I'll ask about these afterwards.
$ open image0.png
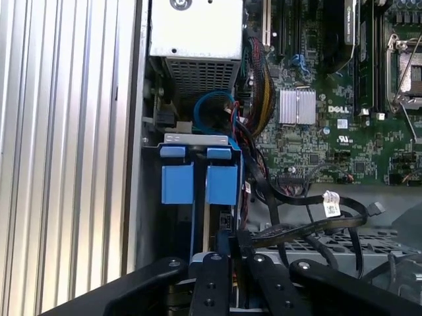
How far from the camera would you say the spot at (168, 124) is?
0.199 m

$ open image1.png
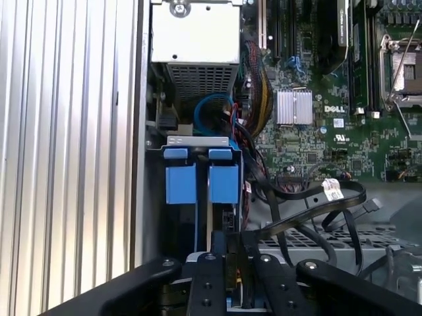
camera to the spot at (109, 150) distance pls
0.340 m

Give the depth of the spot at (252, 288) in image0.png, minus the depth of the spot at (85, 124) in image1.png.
-0.239 m

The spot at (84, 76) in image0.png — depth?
0.337 m

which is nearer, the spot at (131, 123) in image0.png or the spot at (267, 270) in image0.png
The spot at (267, 270) in image0.png

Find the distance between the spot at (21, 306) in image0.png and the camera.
0.322 m

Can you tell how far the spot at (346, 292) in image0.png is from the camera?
0.088 m

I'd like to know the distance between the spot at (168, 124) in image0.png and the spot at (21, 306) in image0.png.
0.318 m

